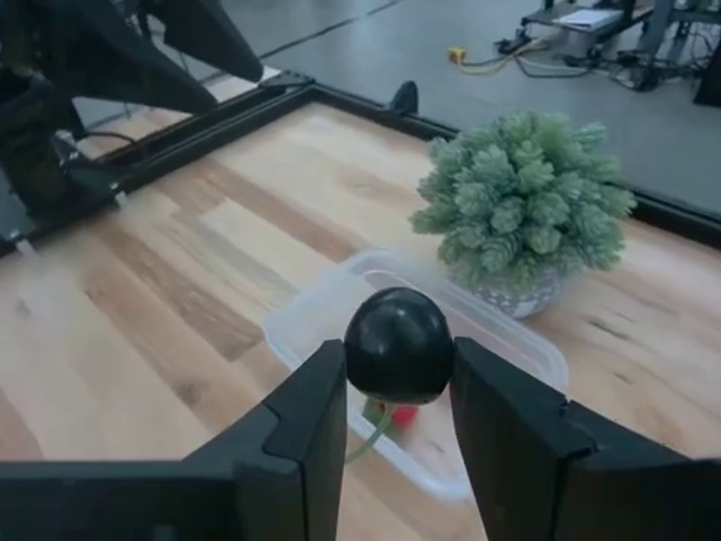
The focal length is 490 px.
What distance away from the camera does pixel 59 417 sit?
345 mm

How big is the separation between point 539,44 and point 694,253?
3.183m

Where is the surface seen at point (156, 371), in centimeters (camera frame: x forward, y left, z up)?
(37.1, 15.6, -7.8)

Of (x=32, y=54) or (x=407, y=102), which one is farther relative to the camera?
(x=407, y=102)

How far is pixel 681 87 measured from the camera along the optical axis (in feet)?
8.584

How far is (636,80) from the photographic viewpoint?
265.7 centimetres

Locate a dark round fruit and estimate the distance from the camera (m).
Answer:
[400, 343], 0.100 m

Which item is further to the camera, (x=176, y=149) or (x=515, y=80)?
(x=515, y=80)

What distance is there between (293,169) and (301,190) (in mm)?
47

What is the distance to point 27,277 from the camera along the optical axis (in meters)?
0.460

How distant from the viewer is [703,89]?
243.1cm

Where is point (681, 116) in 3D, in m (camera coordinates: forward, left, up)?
(2.390, -1.560, 0.748)

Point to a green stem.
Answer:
(380, 429)

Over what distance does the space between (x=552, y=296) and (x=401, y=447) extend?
159 mm

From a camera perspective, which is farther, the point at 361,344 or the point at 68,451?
the point at 68,451

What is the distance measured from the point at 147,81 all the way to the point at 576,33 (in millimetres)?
3514

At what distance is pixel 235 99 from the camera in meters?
0.681

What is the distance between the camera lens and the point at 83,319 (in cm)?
41.6

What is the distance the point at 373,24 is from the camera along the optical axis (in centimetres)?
366.0
